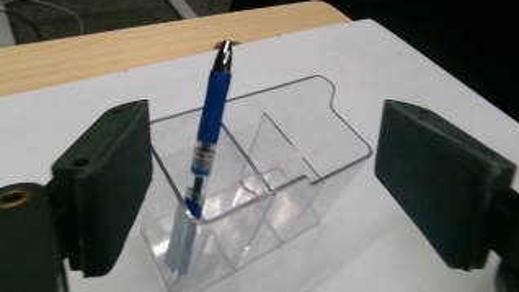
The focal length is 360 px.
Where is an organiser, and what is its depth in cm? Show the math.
Pixel: (291, 155)
Edge pixels: (142, 226), (337, 114)
Apparent size = √((337 − 142)² + (226 − 114)²) = 225 px
True size ≈ 14.6 cm
Depth = focal length × true size / apparent size = 360 × 14.6 / 225 = 23.4 cm
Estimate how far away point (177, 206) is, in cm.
16.5
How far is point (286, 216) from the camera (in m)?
0.205
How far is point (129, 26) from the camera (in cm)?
149.3
